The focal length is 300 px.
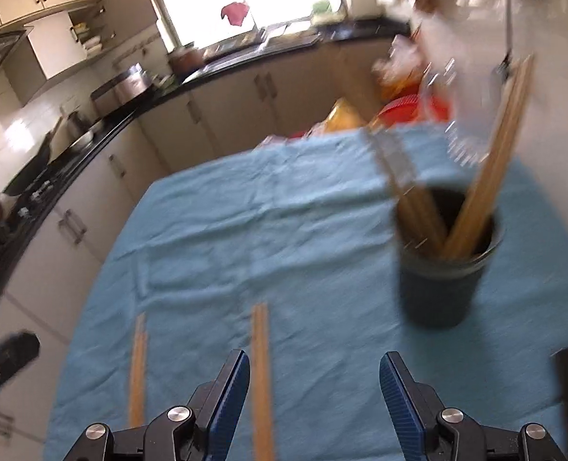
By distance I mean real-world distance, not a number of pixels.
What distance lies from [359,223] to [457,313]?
16.4cm

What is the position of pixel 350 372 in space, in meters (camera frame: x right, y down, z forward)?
(0.054, 0.117, 0.221)

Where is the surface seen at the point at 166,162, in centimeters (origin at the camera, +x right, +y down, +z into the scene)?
(-70.3, -42.6, 165.4)

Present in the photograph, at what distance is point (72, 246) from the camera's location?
3.140ft

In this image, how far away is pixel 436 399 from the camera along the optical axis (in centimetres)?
7.2

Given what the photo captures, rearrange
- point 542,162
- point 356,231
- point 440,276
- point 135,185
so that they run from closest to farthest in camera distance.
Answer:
point 440,276 → point 356,231 → point 542,162 → point 135,185

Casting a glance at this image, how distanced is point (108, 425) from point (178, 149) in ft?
5.15

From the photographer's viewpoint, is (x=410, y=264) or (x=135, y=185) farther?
(x=135, y=185)

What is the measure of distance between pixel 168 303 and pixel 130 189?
1.24 metres

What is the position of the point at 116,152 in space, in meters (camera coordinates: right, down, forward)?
(-0.828, -0.414, 1.269)

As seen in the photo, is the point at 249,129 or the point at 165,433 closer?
the point at 165,433

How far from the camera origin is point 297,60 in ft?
4.00

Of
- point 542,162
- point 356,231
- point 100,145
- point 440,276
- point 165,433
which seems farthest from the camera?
point 100,145

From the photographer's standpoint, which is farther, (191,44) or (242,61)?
(191,44)

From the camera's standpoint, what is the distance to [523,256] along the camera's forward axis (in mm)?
239

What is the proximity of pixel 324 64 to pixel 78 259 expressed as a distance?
4.371 feet

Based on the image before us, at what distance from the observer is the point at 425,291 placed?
19.1 cm

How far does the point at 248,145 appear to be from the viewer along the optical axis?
1.56m

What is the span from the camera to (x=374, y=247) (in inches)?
12.17

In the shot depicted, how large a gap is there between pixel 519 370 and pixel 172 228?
1.609 ft

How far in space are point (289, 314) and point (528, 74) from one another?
0.29 meters

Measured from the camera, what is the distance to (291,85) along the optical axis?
130.8 centimetres

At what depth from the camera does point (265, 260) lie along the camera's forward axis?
343 millimetres
